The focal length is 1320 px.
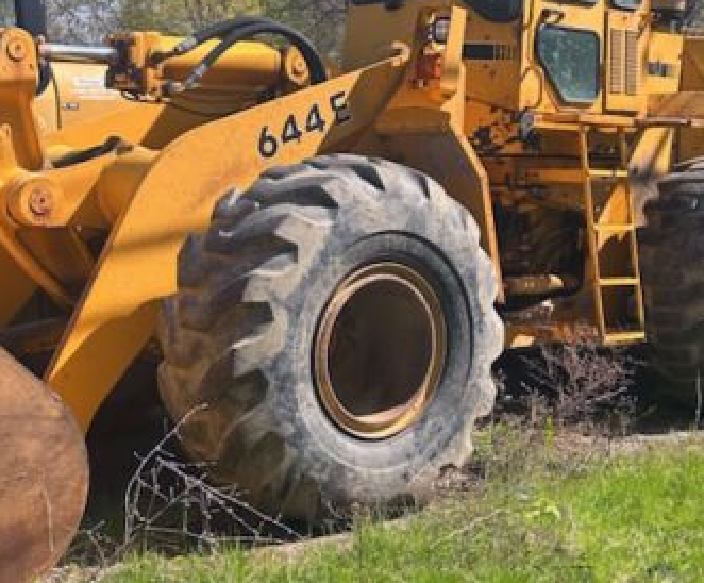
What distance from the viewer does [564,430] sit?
6.70m

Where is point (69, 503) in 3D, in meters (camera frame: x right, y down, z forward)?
(-0.91, 0.68, 4.23)

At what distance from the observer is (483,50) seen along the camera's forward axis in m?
6.55

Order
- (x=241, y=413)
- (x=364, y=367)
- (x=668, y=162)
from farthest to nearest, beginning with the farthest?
(x=668, y=162), (x=364, y=367), (x=241, y=413)

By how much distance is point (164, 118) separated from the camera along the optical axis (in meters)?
6.52

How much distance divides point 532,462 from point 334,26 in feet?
61.9

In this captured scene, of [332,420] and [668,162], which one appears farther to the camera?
[668,162]

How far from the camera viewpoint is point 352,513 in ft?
16.5

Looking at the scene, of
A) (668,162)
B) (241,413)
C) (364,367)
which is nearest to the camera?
(241,413)

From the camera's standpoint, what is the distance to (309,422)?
4.85m

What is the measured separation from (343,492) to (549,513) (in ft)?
2.61

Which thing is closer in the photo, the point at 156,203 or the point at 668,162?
the point at 156,203

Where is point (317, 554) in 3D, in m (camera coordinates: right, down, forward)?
(-0.12, 0.92, 4.70)

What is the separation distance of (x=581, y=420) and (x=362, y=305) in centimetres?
192

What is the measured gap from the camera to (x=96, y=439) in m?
6.23

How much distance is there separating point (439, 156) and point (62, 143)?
69.9 inches

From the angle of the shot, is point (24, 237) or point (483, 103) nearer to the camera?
point (24, 237)

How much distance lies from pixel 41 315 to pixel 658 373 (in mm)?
3348

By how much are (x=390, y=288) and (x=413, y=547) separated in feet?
3.60

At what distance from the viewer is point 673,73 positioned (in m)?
7.71

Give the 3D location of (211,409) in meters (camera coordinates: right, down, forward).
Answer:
(-0.50, 0.42, 4.68)

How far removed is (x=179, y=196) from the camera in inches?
201

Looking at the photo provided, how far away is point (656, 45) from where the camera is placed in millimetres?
7534
